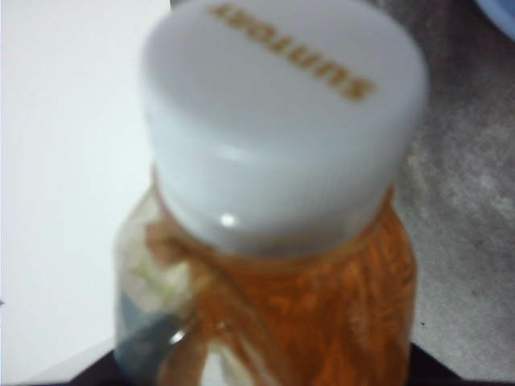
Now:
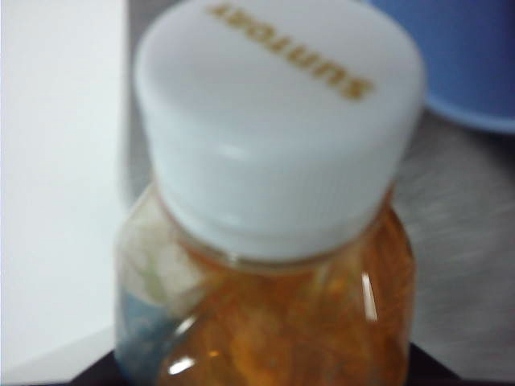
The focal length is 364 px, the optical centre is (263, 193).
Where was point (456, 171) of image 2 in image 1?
out of view
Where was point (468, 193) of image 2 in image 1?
out of view
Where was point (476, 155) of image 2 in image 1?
out of view
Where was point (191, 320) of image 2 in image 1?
on the gripper
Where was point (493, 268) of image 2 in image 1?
out of view
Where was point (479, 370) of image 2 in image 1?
out of view
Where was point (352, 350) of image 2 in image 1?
on the gripper
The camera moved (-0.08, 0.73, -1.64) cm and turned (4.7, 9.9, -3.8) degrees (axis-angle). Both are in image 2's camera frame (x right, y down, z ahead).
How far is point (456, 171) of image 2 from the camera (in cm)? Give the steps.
In image 1: out of view, so can't triangulate
Depth ≈ 20.9 cm
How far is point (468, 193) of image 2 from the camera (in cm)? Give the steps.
In image 1: out of view, so can't triangulate
Depth ≈ 20.7 cm
